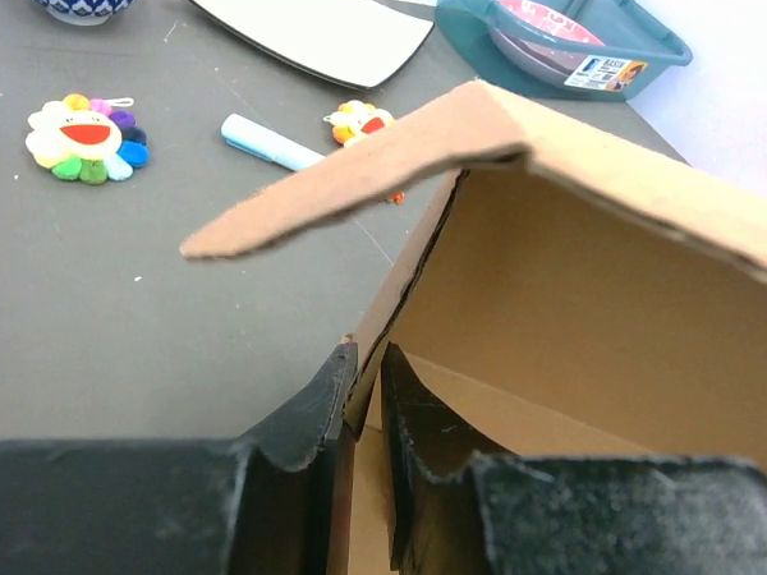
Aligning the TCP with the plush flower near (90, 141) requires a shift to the left.
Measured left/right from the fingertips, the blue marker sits 0.10 m left.
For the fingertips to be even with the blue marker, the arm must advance 0.25 m.
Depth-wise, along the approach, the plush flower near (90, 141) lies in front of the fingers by 0.20 m.
